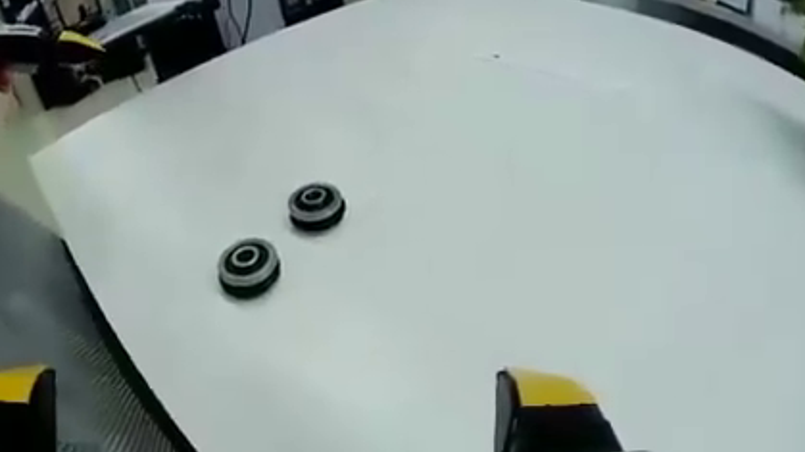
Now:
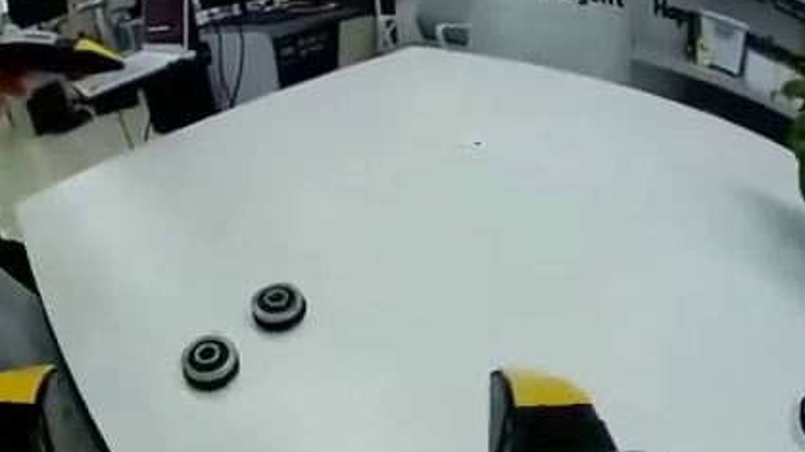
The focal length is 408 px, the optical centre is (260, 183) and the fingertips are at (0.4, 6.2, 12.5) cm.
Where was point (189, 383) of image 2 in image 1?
[226, 290]
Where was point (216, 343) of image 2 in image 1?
[254, 245]
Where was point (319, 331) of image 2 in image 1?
[357, 234]
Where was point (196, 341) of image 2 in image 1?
[233, 245]
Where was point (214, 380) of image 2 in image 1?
[253, 285]
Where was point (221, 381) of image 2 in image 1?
[261, 286]
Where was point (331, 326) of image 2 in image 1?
[368, 229]
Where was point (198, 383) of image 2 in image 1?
[236, 289]
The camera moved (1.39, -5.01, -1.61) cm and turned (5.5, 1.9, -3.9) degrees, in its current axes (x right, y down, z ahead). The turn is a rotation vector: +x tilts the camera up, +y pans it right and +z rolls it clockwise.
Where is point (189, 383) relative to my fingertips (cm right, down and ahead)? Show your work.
Same point in image 1: (226, 290)
Lens distortion: too large to triangulate
Depth by eye ~ 28.1 cm
Right of the camera ~ -5.4 cm
Down from the camera ~ 15.2 cm
Offset = (right, down, depth) - fingertips = (-5.4, 15.2, 28.1) - (0.4, 6.2, 12.5) = (-5.8, 9.0, 15.6) cm
Between the fingers? no
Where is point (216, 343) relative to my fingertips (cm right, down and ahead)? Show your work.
Same point in image 1: (254, 245)
Lens distortion: too large to triangulate
Depth by eye ~ 29.1 cm
Right of the camera ~ -3.4 cm
Down from the camera ~ 12.1 cm
Offset = (right, down, depth) - fingertips = (-3.4, 12.1, 29.1) - (0.4, 6.2, 12.5) = (-3.8, 5.9, 16.6) cm
Between the fingers? no
